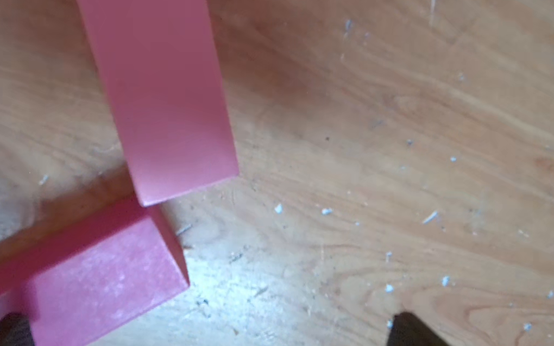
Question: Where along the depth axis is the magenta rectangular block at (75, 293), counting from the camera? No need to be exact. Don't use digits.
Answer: ten centimetres

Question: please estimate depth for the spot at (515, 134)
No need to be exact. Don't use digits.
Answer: sixteen centimetres

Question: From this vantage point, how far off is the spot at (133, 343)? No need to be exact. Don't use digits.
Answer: thirteen centimetres

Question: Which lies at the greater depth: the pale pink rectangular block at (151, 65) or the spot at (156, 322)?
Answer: the spot at (156, 322)

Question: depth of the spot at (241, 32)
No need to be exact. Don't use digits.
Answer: ten centimetres

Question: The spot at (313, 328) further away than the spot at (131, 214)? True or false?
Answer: true

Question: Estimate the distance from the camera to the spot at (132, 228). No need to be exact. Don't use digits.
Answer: nine centimetres

